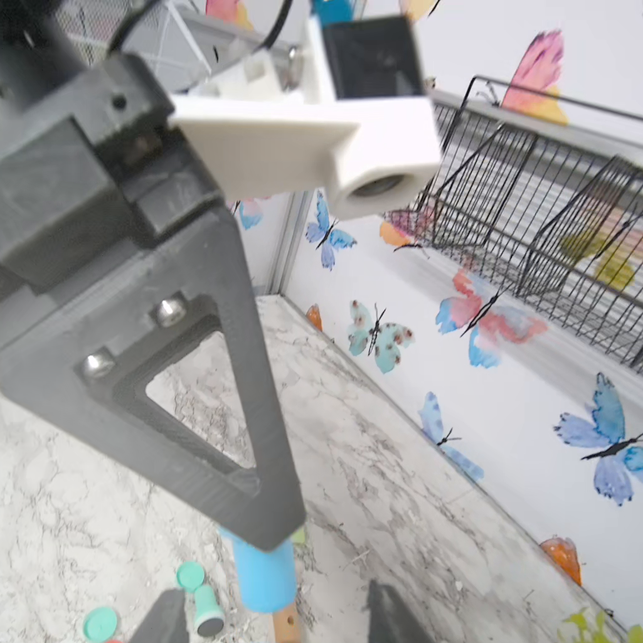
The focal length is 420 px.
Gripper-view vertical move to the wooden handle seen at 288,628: down
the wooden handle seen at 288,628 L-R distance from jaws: right: 0.7 in
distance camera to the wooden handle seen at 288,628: 14.1 in
